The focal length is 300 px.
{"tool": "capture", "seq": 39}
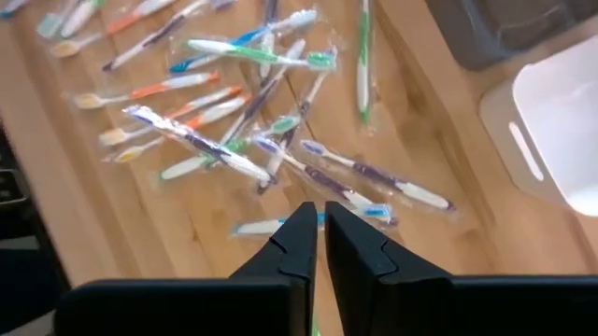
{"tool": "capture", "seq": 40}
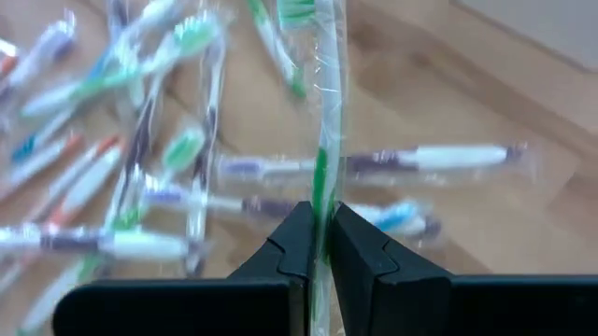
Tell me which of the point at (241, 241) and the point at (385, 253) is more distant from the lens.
point at (241, 241)
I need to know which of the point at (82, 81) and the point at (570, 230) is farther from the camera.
point at (82, 81)
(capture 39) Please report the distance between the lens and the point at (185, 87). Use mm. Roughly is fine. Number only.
366
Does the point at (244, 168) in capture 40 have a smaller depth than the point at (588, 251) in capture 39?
yes
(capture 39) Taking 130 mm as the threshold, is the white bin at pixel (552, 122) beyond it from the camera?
yes
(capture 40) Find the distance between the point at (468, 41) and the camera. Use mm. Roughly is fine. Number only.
198
